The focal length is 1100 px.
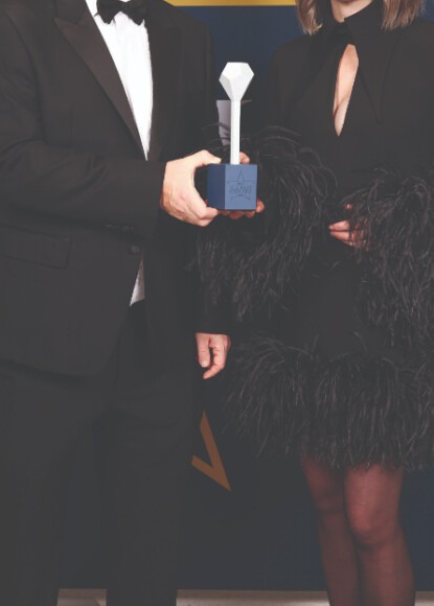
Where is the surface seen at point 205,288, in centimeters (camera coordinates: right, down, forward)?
(-2, -3, 217)

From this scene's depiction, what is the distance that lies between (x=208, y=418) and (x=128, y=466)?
0.68 meters

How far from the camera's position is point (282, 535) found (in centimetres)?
303

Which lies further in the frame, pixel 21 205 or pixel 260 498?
pixel 260 498

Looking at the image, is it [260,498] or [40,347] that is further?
[260,498]

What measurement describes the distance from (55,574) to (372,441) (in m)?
0.72

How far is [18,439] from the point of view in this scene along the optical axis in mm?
2157

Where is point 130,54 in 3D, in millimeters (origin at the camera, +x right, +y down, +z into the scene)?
(-172, -494, 2176)

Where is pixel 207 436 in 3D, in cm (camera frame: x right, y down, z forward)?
(-3, 36, 299)

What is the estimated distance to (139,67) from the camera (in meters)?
2.18

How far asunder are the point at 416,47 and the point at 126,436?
98 centimetres

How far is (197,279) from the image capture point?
7.49 feet

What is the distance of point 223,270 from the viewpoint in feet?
6.94

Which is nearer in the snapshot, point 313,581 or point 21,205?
point 21,205

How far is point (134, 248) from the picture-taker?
2101mm

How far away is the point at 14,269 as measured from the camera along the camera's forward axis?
209 cm

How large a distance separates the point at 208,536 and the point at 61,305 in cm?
119

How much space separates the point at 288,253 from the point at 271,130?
0.24m

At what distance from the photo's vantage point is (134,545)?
2357mm

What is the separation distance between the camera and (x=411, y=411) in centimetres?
206

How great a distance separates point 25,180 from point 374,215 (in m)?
0.64
